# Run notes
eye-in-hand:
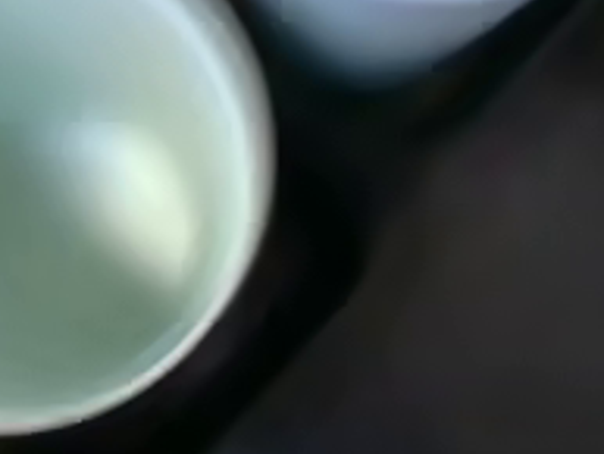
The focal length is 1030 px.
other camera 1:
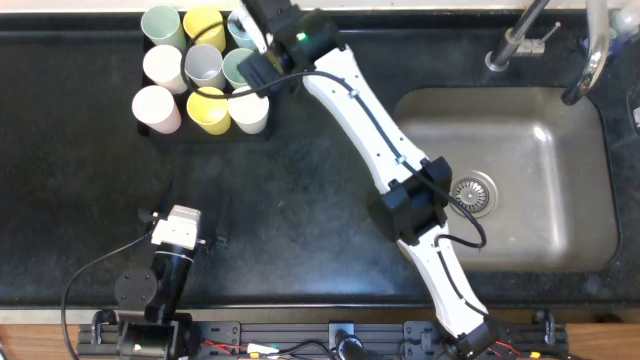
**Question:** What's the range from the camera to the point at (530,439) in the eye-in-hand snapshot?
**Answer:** Approx. 9.6 in

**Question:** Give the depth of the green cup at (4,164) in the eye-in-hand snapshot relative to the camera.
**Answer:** Approx. 9.4 in

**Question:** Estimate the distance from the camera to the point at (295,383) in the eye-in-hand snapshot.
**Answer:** Approx. 9.5 in

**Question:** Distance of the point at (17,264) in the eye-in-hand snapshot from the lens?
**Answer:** Approx. 9.4 in

